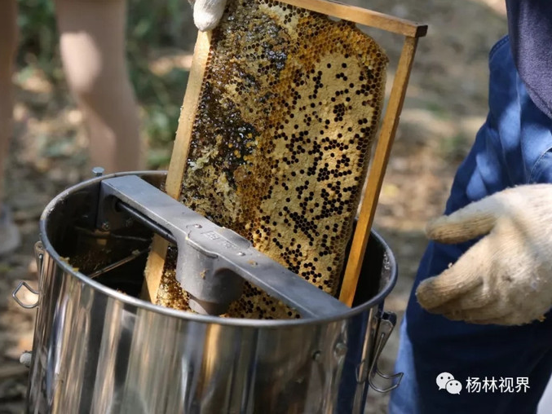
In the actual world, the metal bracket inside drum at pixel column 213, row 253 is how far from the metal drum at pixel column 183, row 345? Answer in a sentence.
The distance from the metal bracket inside drum at pixel column 213, row 253 to the metal drum at pixel column 183, row 345 is 13 centimeters.
